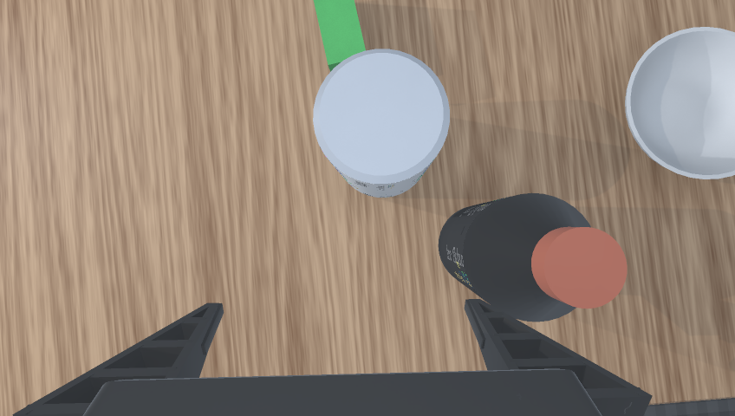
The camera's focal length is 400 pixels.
Question: The bottle located at [522, 255] and the block located at [339, 29]: which is further from the camera?
Answer: The block is farther.

Question: Between the can located at [381, 120] and the bottle located at [522, 255], how far is it?
Answer: Roughly 9.8 cm.

Question: Calculate the distance from the spot at [628, 279] to the block located at [339, 29].
Answer: Somewhere around 28.7 cm.

